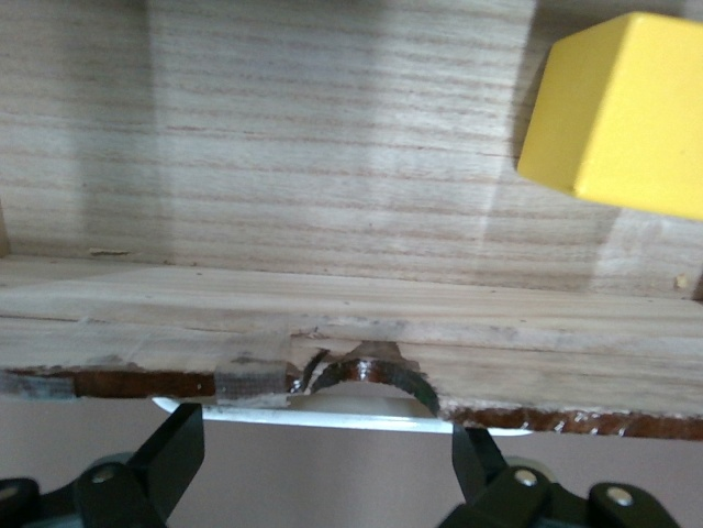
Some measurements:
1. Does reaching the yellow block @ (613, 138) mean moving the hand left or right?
I'd say right.
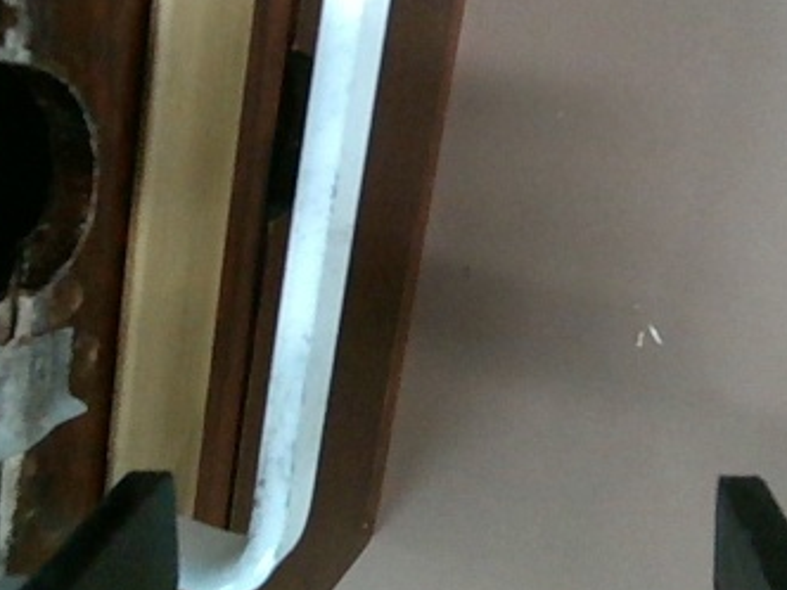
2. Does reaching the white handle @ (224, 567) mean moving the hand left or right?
I'd say left.
